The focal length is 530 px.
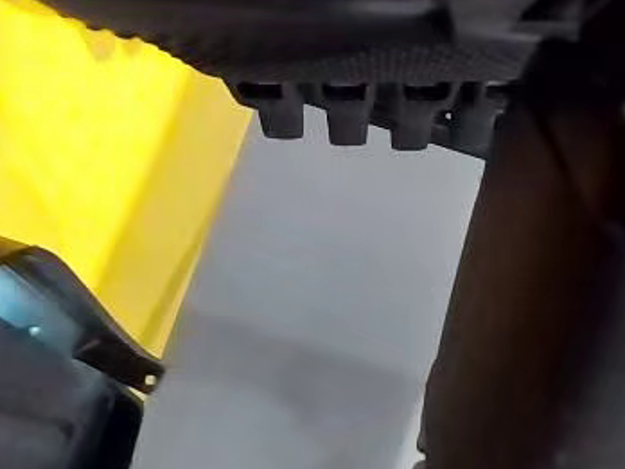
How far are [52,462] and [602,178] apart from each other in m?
0.217

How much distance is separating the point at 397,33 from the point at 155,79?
25.7cm

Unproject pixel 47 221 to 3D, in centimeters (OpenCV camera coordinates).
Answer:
(-10.7, -0.5, 23.1)

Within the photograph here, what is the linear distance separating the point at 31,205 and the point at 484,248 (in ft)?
0.650

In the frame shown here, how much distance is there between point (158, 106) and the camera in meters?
0.303

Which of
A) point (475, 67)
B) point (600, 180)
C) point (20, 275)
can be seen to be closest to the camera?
point (600, 180)

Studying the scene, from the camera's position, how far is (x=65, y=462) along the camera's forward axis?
0.213m

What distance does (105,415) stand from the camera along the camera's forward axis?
0.228m

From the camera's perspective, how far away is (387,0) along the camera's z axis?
51 mm

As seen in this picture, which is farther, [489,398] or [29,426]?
[29,426]

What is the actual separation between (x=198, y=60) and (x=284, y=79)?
0.012m

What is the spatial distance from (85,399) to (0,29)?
131 millimetres

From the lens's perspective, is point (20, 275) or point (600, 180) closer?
point (600, 180)

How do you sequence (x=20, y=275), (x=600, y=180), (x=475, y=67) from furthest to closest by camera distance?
(x=20, y=275), (x=475, y=67), (x=600, y=180)

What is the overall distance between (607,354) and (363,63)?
1.75 inches

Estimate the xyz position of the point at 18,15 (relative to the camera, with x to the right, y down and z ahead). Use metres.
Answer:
(-0.091, -0.069, 0.176)

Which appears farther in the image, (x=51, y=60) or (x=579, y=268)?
(x=51, y=60)

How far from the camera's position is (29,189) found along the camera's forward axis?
211mm

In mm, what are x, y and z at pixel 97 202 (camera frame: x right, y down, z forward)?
(-101, -16, 269)

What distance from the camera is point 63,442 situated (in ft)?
0.688

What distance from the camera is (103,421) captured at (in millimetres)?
227

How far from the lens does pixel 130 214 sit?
309 mm

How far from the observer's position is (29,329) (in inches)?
6.69
